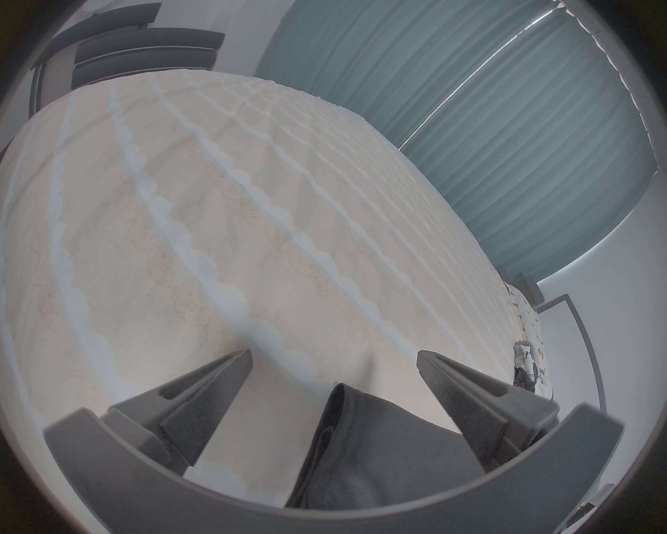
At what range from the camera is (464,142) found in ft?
3.111

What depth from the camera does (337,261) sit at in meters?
0.163

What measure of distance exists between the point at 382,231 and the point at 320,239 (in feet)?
0.376

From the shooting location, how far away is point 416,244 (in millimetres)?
290

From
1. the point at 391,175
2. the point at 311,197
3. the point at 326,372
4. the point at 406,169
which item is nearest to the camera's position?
the point at 326,372

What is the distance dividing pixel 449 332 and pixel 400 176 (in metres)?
0.462

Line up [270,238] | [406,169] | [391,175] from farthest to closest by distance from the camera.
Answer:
[406,169] → [391,175] → [270,238]

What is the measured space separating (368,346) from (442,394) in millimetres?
76

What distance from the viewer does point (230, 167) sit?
0.145m

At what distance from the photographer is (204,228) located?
4.24 inches

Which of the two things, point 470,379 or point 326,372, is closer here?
point 470,379

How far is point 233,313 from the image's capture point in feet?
0.312

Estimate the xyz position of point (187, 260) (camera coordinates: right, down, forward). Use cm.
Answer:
(-8.9, -0.4, 9.2)

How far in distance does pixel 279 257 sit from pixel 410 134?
4.950 feet

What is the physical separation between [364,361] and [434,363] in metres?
0.065

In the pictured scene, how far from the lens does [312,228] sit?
16.6cm

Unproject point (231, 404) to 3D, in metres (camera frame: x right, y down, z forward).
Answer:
(-0.052, 0.070, 0.070)

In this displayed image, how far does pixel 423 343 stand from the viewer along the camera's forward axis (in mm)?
177

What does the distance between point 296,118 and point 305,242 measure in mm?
330

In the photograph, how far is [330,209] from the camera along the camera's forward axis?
0.197 meters

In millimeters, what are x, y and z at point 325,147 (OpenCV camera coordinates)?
(-13, -214, 288)

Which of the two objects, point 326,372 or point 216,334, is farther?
point 326,372

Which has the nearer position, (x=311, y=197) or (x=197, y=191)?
(x=197, y=191)
